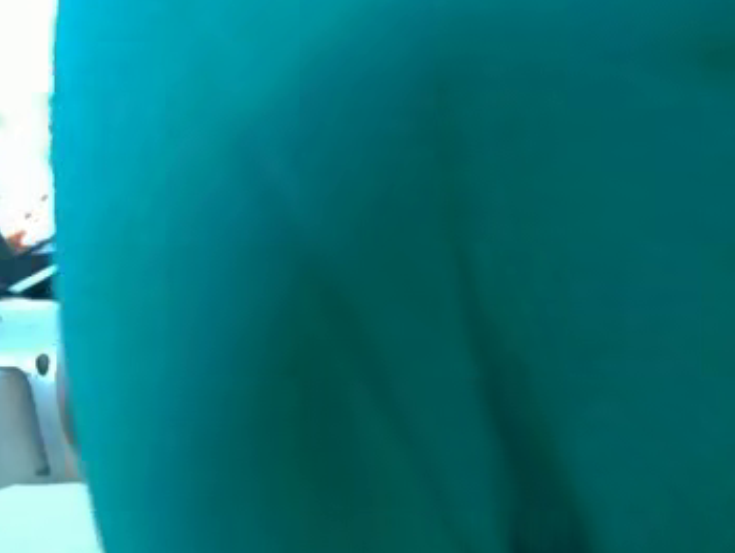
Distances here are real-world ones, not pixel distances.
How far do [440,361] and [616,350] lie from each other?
0.43 inches

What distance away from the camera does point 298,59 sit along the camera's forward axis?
4.6 centimetres

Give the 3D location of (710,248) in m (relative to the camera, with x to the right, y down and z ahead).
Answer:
(0.021, -0.002, 0.053)

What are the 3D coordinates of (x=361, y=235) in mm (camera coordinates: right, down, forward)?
(0, -2, 47)

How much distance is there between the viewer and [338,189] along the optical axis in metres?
0.05

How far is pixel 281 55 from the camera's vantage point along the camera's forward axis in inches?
1.80

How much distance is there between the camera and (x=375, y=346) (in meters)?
0.05

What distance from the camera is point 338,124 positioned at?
0.05 m

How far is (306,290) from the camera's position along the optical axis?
0.161 feet

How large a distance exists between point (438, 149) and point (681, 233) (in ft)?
0.06

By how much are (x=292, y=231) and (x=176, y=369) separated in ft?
0.04

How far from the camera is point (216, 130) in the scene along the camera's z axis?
0.150 ft

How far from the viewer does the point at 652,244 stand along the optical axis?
52 millimetres

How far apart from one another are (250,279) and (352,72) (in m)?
0.01

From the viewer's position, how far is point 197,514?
0.163ft

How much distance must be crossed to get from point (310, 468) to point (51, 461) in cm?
27.3

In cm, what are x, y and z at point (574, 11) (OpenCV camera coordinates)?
(1.2, -1.6, 4.8)
